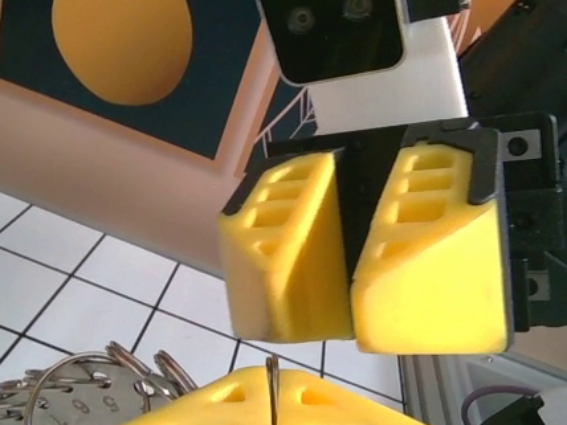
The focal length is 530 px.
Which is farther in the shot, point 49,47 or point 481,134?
point 49,47

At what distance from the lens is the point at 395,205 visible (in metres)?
0.121

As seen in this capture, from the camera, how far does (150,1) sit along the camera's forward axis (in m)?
0.605

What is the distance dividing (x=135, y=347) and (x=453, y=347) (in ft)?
1.534

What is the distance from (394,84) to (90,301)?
471 millimetres

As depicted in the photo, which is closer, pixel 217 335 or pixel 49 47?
pixel 217 335

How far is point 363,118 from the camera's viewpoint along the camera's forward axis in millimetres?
181

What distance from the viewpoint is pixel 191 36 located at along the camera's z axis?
61.8 cm

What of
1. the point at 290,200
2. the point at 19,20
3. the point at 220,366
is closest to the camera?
the point at 290,200

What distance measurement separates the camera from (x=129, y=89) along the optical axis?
2.151 ft

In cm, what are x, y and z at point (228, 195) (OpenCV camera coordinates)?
(-7.4, -2.3, 70.4)

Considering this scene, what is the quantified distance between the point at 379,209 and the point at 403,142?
41mm

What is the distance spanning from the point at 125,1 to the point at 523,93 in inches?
20.63

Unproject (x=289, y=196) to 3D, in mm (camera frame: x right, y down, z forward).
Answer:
(2, -4, 144)

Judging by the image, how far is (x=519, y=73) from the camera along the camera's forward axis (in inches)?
8.52

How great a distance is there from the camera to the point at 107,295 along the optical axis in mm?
567

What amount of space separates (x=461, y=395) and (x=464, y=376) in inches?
1.48

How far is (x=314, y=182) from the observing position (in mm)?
144

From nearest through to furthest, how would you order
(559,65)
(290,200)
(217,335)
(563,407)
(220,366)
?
(290,200) → (559,65) → (563,407) → (220,366) → (217,335)

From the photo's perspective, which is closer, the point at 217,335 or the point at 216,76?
the point at 217,335

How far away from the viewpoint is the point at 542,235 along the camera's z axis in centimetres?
16.4

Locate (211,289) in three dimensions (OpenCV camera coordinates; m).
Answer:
(-0.089, 0.094, 0.642)

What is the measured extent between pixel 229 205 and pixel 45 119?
0.631 m
